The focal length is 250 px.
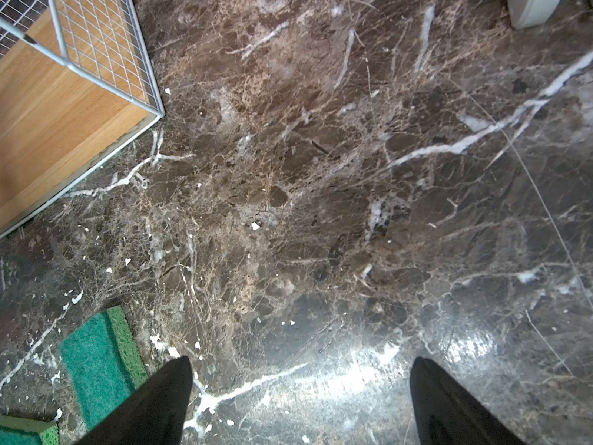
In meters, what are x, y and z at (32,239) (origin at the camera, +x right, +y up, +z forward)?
(-0.328, -0.019, 0.312)

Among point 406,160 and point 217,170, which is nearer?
point 406,160

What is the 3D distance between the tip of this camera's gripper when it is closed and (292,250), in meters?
0.11

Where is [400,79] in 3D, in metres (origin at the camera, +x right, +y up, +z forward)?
(0.075, 0.096, 0.181)

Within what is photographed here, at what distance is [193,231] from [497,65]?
25.8 centimetres

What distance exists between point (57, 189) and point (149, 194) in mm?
127

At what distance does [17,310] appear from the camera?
315 mm

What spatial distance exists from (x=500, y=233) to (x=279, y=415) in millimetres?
204

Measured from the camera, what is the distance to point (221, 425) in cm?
21.5

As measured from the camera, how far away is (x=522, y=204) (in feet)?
0.51

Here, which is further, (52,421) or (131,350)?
(52,421)

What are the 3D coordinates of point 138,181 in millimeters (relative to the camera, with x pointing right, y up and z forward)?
(-162, 38, 259)

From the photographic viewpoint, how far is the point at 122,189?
26.5cm

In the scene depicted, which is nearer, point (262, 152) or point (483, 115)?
point (483, 115)

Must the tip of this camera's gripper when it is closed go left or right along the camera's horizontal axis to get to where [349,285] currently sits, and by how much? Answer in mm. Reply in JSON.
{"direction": "right", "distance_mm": 38}

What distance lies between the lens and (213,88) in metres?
0.23

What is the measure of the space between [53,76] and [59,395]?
340mm

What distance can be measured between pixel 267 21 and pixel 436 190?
19.1cm

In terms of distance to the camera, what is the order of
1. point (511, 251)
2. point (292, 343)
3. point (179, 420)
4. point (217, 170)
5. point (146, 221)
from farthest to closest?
point (146, 221) > point (217, 170) > point (292, 343) > point (511, 251) > point (179, 420)

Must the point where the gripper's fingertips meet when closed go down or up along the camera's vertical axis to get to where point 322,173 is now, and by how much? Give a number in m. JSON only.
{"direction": "up", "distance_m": 0.088}

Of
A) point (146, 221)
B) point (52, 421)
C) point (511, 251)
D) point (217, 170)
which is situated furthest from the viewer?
point (52, 421)

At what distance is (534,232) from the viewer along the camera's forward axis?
15.1 centimetres

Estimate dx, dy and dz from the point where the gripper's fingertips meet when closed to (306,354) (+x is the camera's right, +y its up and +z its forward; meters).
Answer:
(0.007, -0.044, 0.099)

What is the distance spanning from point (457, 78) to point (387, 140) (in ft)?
0.18

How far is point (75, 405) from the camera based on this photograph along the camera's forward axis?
27.5 cm

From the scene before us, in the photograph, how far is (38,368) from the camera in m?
0.30

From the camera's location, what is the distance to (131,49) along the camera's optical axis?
249mm
